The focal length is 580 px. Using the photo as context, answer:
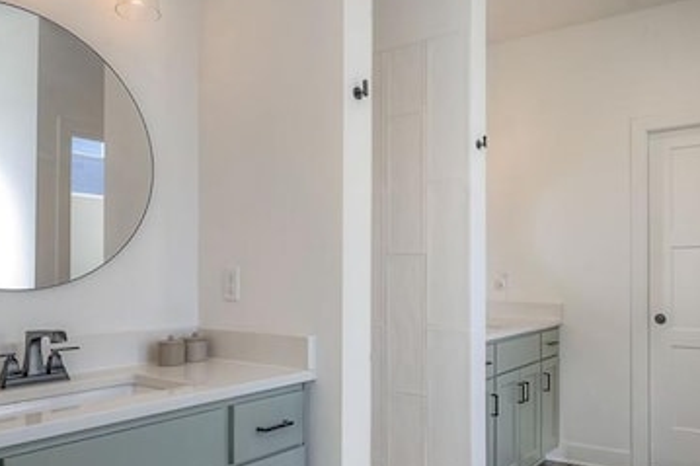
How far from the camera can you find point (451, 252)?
245 cm

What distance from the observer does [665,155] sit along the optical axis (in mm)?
3206

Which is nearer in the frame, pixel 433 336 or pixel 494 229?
pixel 433 336

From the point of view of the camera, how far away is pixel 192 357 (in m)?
2.01

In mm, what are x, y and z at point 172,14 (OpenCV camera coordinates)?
(-601, -752, 2222)

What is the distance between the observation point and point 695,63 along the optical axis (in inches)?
123

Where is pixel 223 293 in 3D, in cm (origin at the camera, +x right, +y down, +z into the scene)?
(-43, 22, 209)

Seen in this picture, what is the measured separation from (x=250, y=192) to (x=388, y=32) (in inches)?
46.4

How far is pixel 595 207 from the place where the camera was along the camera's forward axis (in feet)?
11.1

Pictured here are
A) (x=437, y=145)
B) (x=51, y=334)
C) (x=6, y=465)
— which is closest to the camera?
(x=6, y=465)

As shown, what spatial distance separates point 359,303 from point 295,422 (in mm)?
409

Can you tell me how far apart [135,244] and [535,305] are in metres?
2.48

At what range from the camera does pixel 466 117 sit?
246cm

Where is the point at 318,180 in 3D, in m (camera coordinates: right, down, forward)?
(-0.08, -0.16, 1.83)

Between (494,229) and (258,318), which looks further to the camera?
(494,229)

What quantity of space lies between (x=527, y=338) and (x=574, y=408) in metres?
0.71

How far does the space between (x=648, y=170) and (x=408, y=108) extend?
1.60 metres

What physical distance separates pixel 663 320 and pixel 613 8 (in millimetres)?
1847

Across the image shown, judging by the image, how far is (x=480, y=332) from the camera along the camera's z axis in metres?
2.42

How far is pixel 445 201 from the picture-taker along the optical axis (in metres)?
2.50

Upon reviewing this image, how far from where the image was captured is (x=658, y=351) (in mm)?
3124

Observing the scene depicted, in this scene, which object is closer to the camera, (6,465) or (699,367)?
(6,465)

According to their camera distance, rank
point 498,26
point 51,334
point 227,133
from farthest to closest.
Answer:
point 498,26
point 227,133
point 51,334
